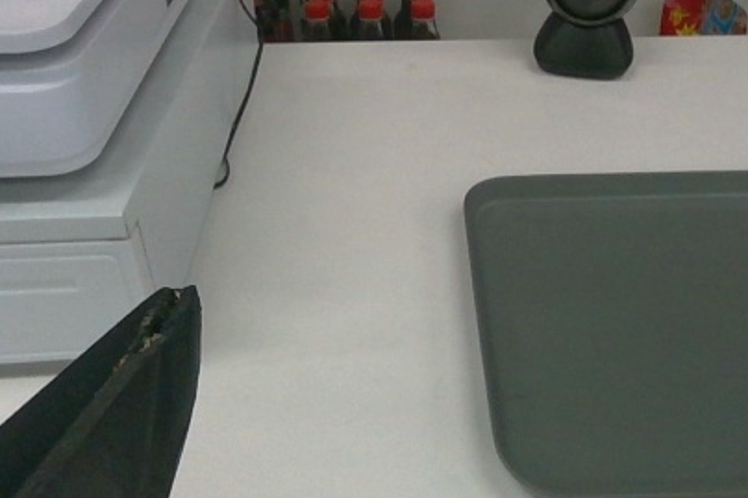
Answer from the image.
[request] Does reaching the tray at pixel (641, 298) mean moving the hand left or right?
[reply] right
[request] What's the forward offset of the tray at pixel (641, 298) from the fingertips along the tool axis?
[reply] 26.1 centimetres
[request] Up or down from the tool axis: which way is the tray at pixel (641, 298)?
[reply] down
